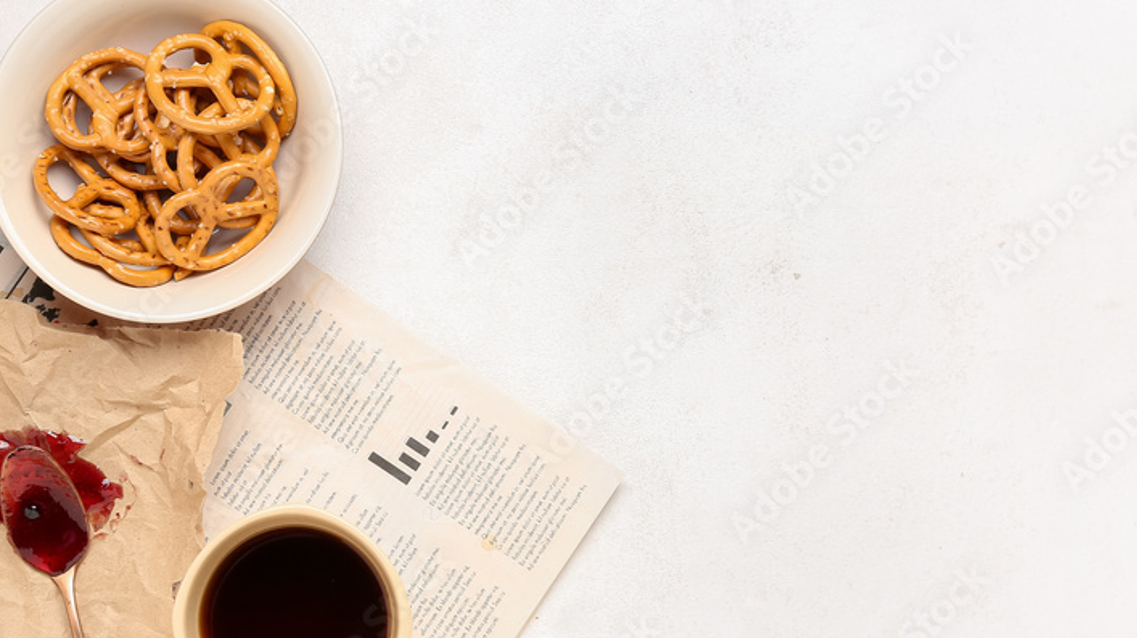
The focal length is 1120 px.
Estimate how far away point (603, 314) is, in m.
0.50
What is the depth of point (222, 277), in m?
0.47
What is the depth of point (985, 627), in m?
0.52
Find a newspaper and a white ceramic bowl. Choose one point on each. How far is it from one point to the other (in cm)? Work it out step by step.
Newspaper: pixel (349, 465), depth: about 49.8 cm
White ceramic bowl: pixel (139, 31), depth: about 47.7 cm
Offset across the image: about 20.5 cm
Depth offset = 49.8 - 47.7 = 2.1 cm
Total distance = sqrt(offset across the image^2 + depth offset^2) = sqrt(20.5^2 + 2.1^2) = 20.6 cm
